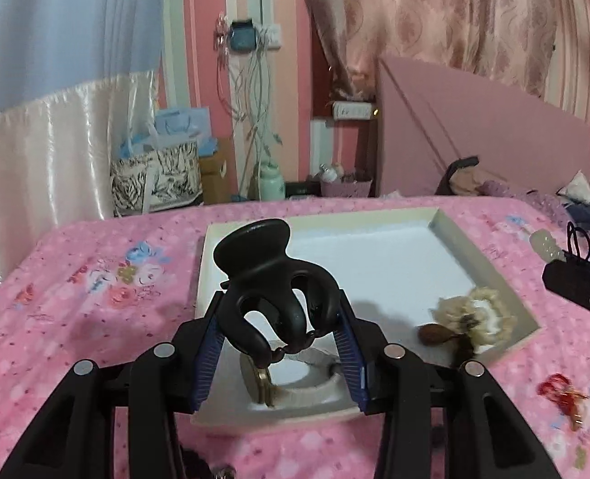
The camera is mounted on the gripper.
- depth reading for the shallow white rectangular cardboard tray at (442, 222): 37 centimetres
- front-most of the white strap at (265, 385), the surface at (302, 239): The white strap at (265, 385)
- 3D distance between the white strap at (265, 385) and the shallow white rectangular cardboard tray at (442, 222): 33 centimetres
- estimated depth of the surface at (349, 334): 9 centimetres
- camera range to the surface at (202, 458): 15 centimetres
- depth at the surface at (338, 279): 31 centimetres
- point-to-point distance the surface at (202, 458)–the surface at (223, 94): 102 centimetres
